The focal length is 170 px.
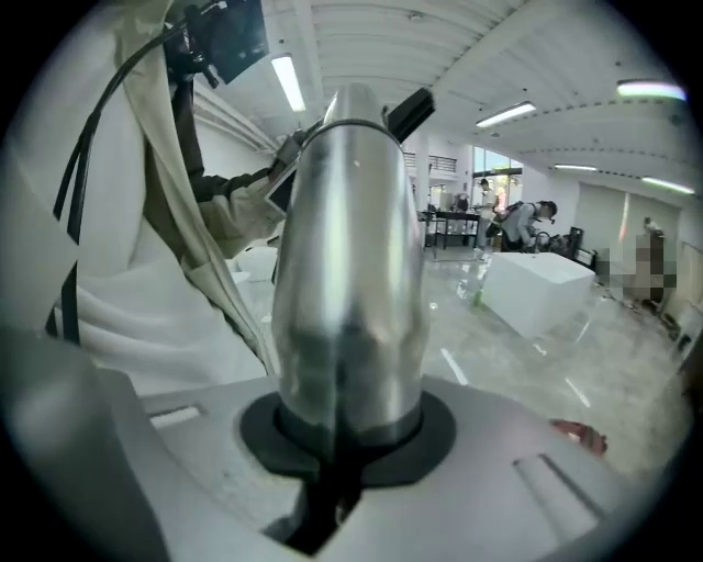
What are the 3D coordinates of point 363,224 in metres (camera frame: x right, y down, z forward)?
(0.004, -0.021, 0.059)

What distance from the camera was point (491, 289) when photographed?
1.381 metres

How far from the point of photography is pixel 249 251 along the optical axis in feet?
7.548

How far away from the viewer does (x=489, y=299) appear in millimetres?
1418

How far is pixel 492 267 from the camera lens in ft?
4.426

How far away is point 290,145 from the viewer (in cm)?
16.1

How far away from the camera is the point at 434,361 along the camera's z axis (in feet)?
3.231

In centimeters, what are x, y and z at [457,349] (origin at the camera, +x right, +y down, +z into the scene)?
(76.5, 50.7, 104.7)

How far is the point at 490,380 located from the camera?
768 millimetres

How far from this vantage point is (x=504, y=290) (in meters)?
1.217

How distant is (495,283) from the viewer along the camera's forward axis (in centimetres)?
131.9

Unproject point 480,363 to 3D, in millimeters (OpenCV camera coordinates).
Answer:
(869, 569, 895)
